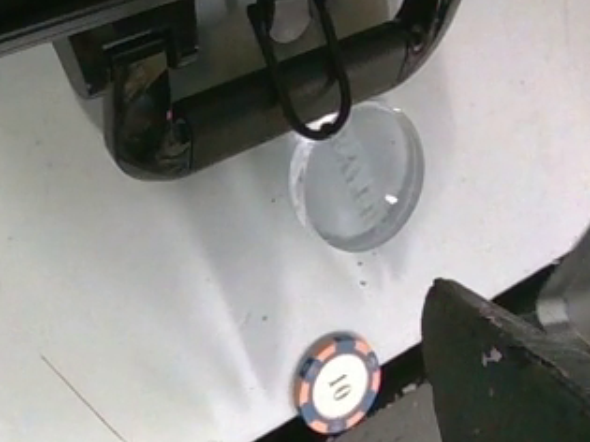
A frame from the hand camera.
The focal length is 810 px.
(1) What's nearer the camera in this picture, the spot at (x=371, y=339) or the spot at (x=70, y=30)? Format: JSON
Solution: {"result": "spot at (x=70, y=30)"}
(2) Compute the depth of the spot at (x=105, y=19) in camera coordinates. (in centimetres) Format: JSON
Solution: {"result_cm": 19.2}
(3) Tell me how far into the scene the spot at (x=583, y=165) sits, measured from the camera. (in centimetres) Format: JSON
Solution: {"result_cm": 38.8}
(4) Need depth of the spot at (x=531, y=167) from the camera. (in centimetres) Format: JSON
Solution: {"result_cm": 36.8}
